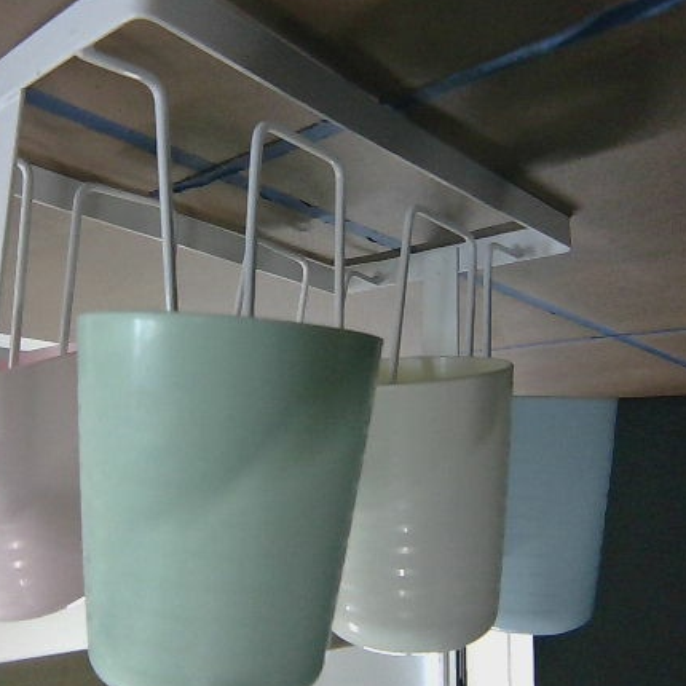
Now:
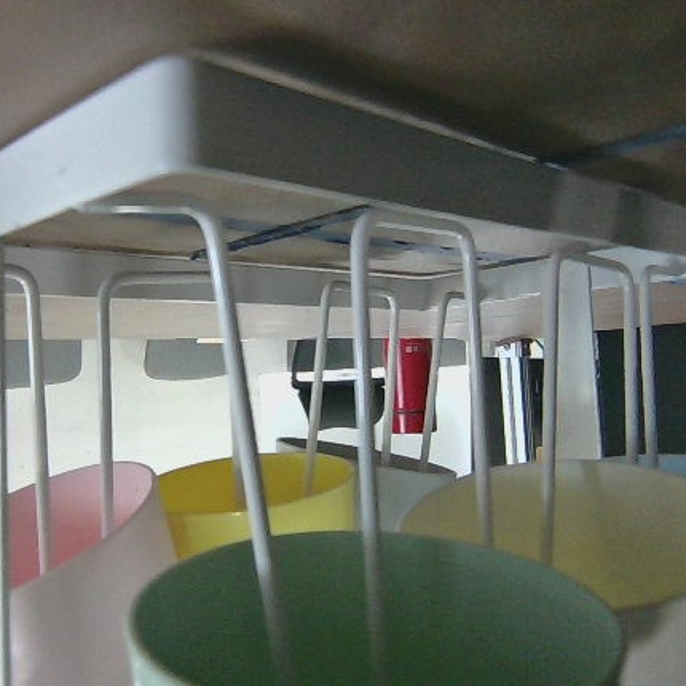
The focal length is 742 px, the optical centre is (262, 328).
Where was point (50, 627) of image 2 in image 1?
[11, 404]
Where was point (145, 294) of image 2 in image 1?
[110, 218]
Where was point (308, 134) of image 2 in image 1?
[218, 22]
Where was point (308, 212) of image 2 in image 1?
[233, 148]
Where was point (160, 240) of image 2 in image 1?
[126, 167]
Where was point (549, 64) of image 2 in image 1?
out of view
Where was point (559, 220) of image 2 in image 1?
[394, 143]
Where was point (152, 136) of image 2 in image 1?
out of view
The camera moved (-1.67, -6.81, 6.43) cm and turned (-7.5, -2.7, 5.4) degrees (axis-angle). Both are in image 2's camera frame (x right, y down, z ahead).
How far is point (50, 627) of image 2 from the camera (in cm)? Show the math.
Match in image 1: (11, 404)
Lens distortion: small
With the camera's turn undone = (11, 404) rotated by (7.5, 2.7, -5.4) degrees = (54, 327)
Parallax in y = 327 - 627 = -300 px
Pixels from centre = 327 - 328 = -1 px
Depth = (focal length · move down - pixels from centre · move ahead) / parallax = (742 · (-6.81) - (-1) · 6.43) / (-300) = (-5053.02 - (-6.43)) / (-300) = -5046.59 / (-300) = 16.8 cm
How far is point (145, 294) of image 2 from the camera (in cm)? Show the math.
Match in image 1: (110, 218)
Lens distortion: small
With the camera's turn undone = (110, 218) rotated by (7.5, 2.7, -5.4) degrees = (128, 131)
Parallax in y = 131 - 294 = -163 px
Pixels from centre = 131 - 328 = -197 px
Depth = (focal length · move down - pixels from centre · move ahead) / parallax = (742 · (-6.81) - (-197) · 6.43) / (-163) = (-5053.02 - (-1266.71)) / (-163) = -3786.31 / (-163) = 23.2 cm
